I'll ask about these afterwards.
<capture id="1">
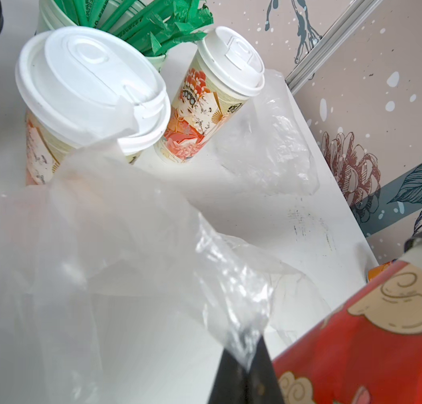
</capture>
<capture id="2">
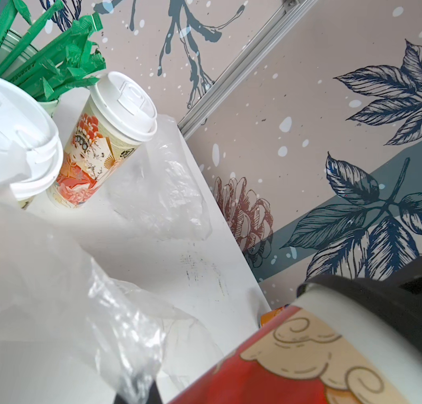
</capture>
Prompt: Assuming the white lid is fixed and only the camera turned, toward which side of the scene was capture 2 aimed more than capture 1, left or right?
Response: right

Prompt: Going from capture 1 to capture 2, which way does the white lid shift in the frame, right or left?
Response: left

